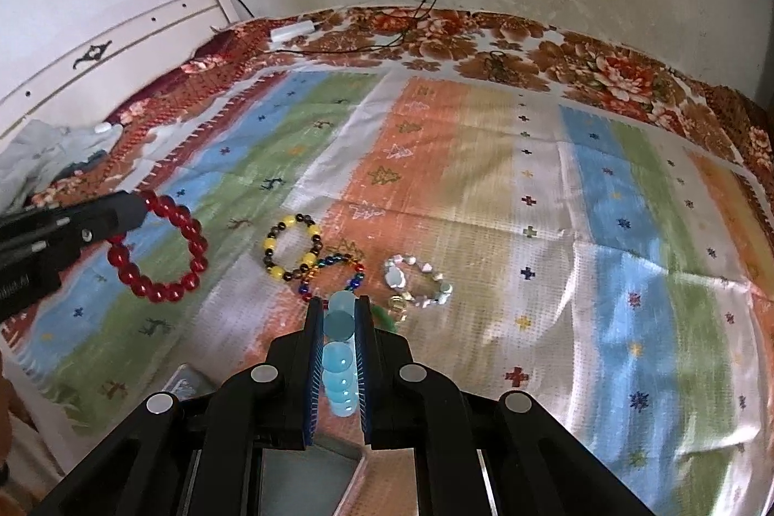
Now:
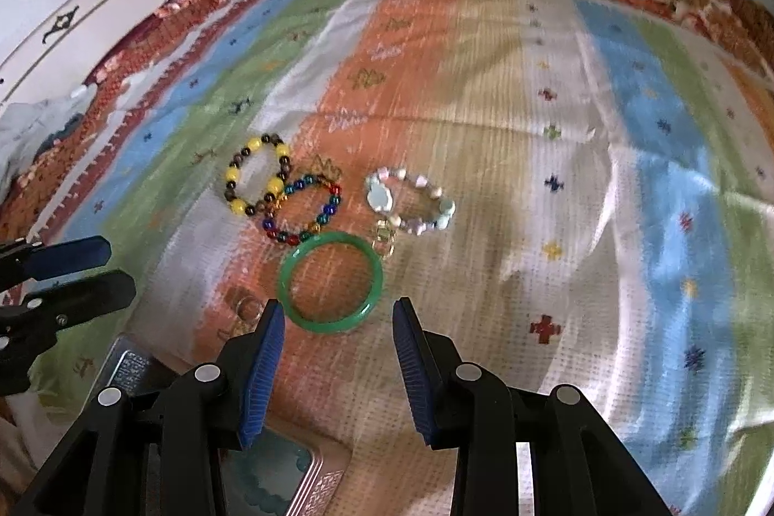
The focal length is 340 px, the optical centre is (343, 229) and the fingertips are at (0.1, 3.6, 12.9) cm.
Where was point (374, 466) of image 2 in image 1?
[389, 476]
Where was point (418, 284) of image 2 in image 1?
[422, 345]
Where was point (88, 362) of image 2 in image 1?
[118, 386]
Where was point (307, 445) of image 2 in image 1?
[350, 458]
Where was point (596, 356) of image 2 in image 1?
[555, 395]
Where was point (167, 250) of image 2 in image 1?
[208, 299]
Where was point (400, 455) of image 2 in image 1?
[410, 467]
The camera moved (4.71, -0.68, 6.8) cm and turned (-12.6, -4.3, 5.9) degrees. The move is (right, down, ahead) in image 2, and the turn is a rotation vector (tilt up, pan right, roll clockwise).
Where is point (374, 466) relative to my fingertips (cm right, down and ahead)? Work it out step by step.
Match in image 1: (389, 476)
Lens distortion: too large to triangulate
Depth by eye ≈ 15.6 cm
Right of the camera ≈ 1.7 cm
Down from the camera ≈ 13.3 cm
From the fingertips = (right, down, depth) - fingertips = (1.7, 13.3, 15.6) - (0.1, 3.6, 12.9) = (1.6, 9.7, 2.7) cm
Between the fingers? no
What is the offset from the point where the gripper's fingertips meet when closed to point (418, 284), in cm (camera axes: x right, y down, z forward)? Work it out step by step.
Match in image 1: (422, 345)
Lens distortion: too large to triangulate
Depth by eye ≈ 21.3 cm
Right of the camera ≈ 4.8 cm
Down from the camera ≈ 3.6 cm
From the fingertips = (right, down, depth) - fingertips = (4.8, 3.6, 21.3) - (0.1, 3.6, 12.9) = (4.7, 0.0, 8.4) cm
Between the fingers? no
